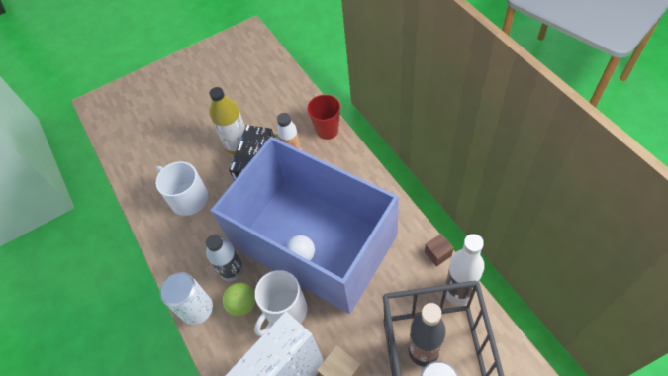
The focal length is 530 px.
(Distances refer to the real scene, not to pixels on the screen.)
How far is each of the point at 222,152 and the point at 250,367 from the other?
2.021 ft

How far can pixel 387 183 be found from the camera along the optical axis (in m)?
1.22

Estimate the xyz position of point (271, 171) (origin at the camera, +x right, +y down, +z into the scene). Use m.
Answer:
(-0.136, -0.036, 1.162)

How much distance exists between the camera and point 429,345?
883 millimetres

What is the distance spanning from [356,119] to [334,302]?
45.61 inches

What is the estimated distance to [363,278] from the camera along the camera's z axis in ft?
3.41

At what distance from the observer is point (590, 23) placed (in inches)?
64.43

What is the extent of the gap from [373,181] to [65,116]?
5.246 ft

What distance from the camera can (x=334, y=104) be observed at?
126.4 centimetres

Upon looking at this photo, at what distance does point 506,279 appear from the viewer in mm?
1697

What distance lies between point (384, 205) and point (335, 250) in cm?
16.5

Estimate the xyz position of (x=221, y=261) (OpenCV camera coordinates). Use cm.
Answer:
(-22.0, 14.4, 105.0)

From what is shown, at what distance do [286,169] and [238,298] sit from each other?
0.30m

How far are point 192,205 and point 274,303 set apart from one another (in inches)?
11.63

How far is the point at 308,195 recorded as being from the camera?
3.999ft

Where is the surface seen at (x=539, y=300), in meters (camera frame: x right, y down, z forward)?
(0.613, 0.335, 1.560)

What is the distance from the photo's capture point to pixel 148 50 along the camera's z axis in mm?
2404

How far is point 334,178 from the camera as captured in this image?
1084mm
